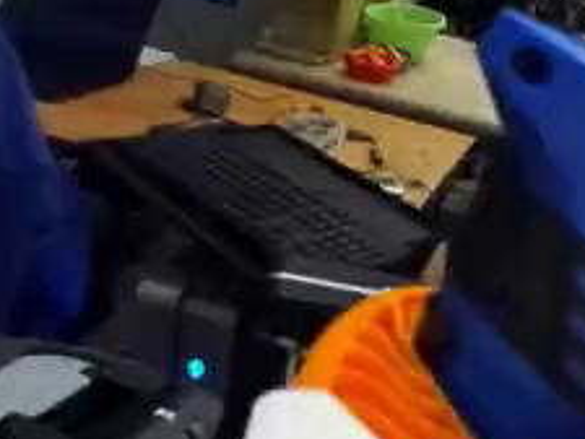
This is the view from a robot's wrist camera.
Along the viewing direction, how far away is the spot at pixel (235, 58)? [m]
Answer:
Around 2.231 meters.
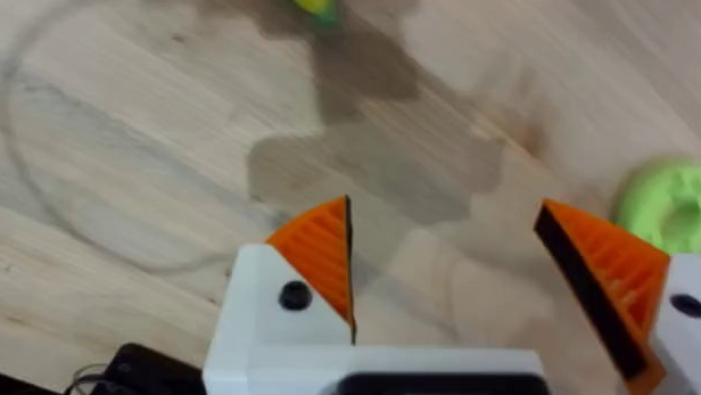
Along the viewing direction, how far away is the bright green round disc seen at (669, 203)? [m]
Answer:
Around 0.331 meters.
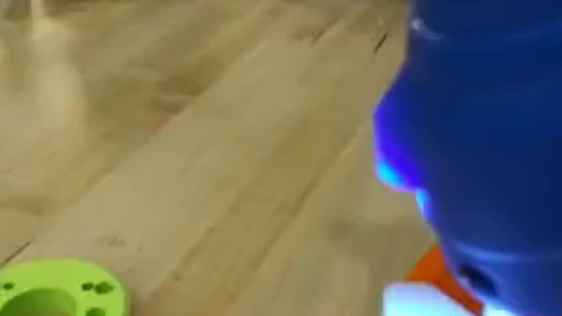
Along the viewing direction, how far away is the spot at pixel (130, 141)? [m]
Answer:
Around 0.523 meters.
